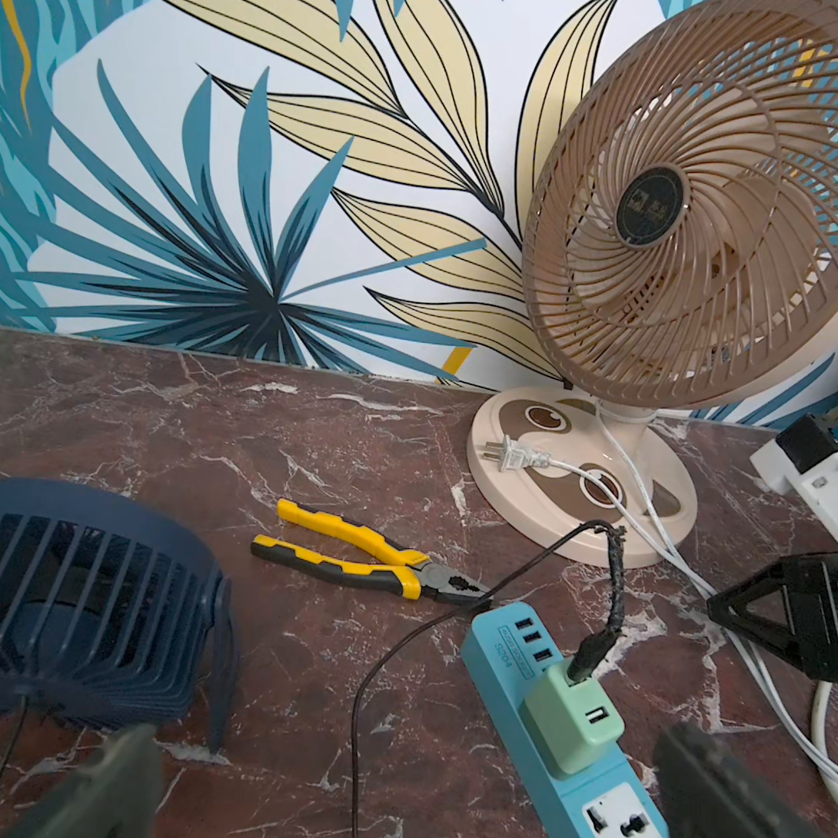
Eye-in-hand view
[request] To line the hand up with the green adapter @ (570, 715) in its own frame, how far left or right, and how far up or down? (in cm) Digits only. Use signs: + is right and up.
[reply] (8.2, -13.7)
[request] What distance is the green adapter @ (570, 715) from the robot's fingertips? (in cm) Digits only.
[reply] 19.4
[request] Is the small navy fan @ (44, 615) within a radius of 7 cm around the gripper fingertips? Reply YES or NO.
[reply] NO
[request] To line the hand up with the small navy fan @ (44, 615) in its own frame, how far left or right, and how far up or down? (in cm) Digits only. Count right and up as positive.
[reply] (-13.4, -4.9)
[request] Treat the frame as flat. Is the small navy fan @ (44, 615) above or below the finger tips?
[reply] above
